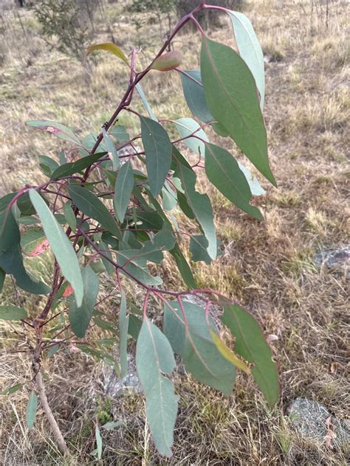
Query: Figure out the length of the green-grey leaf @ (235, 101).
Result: About 130 mm.
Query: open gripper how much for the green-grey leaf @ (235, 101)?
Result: Around 39 mm across.
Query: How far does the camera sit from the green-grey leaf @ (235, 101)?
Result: Approximately 416 mm.
